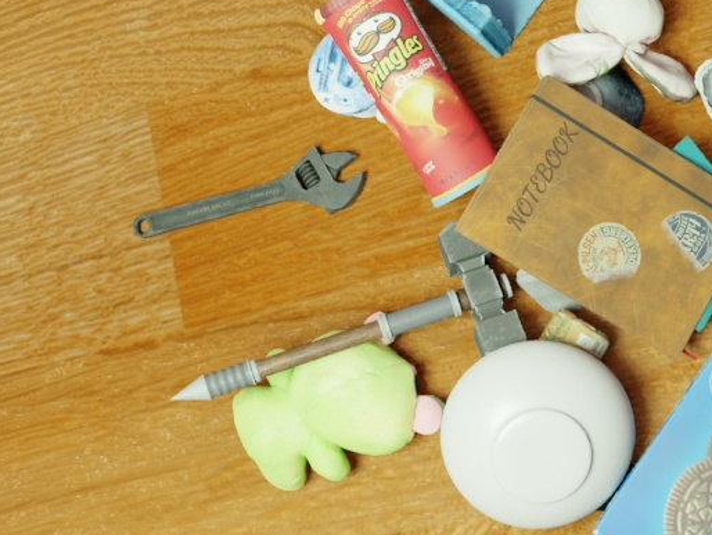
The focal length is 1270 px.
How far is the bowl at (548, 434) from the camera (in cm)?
112.8
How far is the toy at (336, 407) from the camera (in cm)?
123.3
